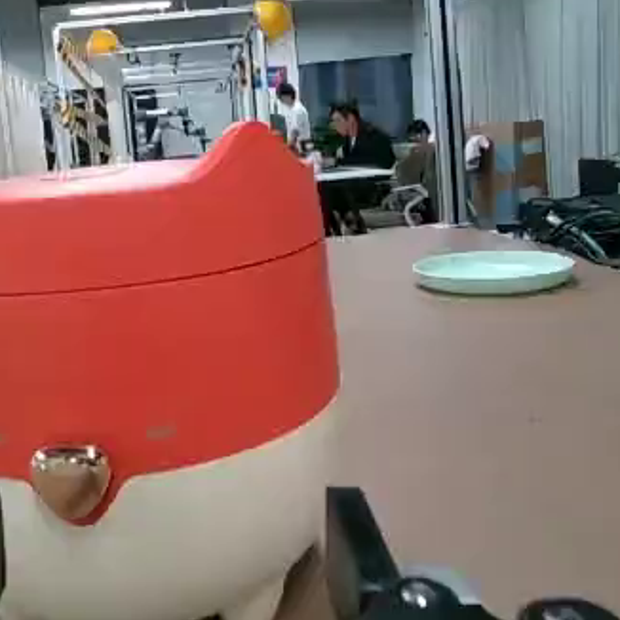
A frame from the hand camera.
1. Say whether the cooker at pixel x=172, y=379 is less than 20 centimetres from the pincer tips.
Yes
